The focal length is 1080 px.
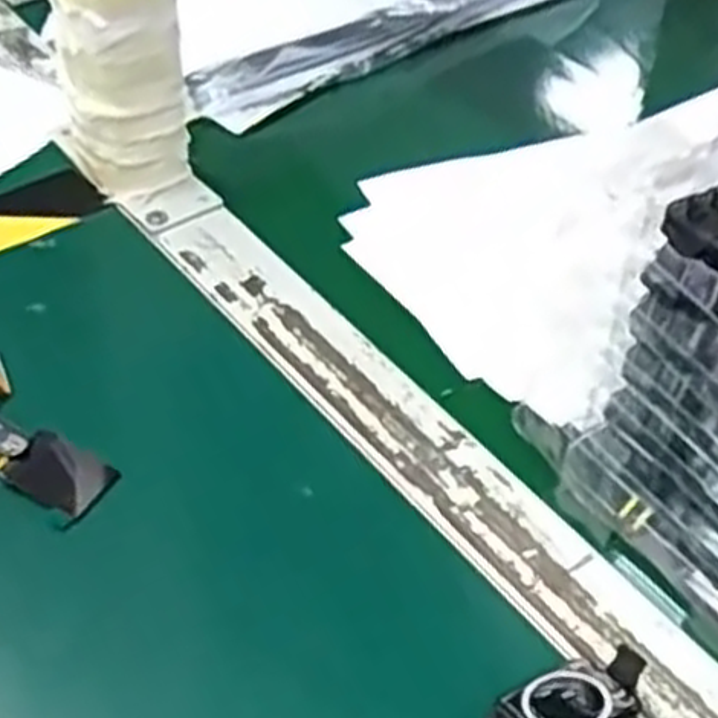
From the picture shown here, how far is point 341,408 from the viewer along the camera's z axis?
43.9cm

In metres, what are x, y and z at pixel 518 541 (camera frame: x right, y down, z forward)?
(0.060, 0.069, 0.396)

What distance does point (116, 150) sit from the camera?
51.4 centimetres

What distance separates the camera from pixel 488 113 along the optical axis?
2.339 ft

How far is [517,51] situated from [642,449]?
1.384ft

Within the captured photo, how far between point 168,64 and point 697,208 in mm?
245

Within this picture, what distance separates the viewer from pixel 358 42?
0.642 meters

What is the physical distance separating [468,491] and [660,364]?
8.9 centimetres

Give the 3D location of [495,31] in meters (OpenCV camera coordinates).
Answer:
(0.085, -0.198, 0.709)

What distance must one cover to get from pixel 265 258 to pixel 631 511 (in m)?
0.207

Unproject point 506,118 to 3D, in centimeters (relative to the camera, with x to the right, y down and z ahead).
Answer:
(9.6, -15.1, 73.2)

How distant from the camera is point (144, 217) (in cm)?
52.8

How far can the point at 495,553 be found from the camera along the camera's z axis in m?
0.391

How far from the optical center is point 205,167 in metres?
0.593

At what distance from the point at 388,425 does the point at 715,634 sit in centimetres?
14.8

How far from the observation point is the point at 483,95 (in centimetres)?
70.9

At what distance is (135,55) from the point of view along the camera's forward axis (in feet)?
1.596

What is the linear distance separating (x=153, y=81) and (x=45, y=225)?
3.31 inches
